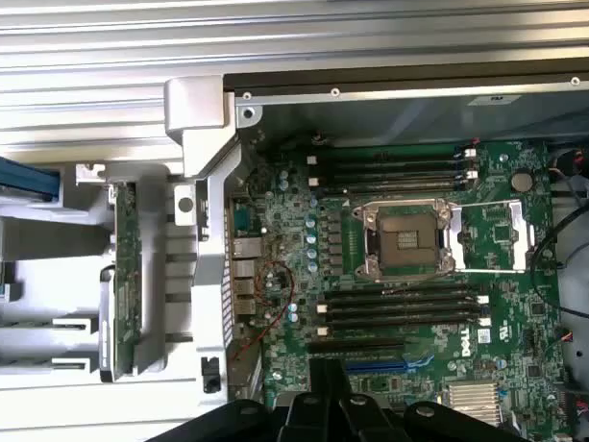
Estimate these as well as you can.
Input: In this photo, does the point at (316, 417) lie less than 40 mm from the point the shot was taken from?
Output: No
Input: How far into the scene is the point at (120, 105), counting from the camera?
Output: 394 mm
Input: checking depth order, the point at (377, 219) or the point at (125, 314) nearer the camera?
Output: The point at (125, 314)
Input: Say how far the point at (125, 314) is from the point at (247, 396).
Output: 134 mm
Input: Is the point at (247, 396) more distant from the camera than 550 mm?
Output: No
